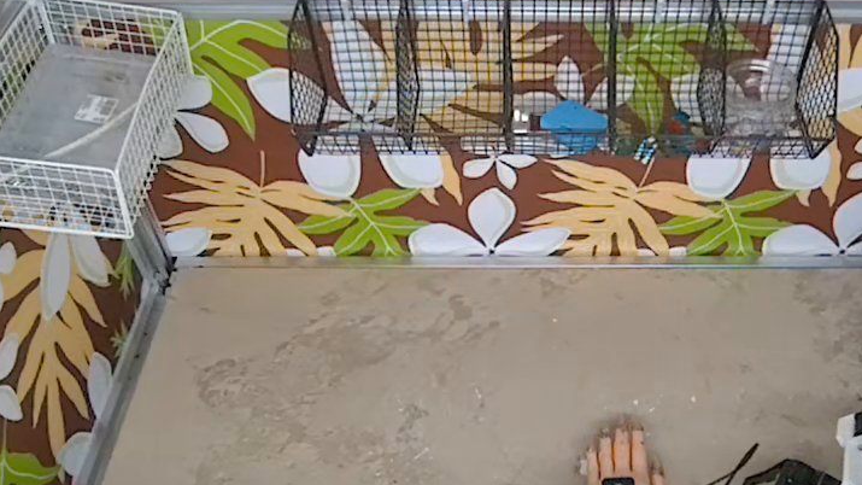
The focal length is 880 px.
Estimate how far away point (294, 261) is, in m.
1.27
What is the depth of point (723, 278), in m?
1.22
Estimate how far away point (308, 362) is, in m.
1.12
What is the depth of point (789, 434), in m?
1.06
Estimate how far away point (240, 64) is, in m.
1.03
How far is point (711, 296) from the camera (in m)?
1.21
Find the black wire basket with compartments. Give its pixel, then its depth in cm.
(475, 57), 100.1 cm
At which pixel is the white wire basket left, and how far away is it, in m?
(56, 112), 0.869 m
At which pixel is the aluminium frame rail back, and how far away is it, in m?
(233, 1), 0.937 m
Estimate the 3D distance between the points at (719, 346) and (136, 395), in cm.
74.5
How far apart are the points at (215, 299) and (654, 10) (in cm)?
68.6
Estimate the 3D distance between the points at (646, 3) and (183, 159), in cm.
61.9
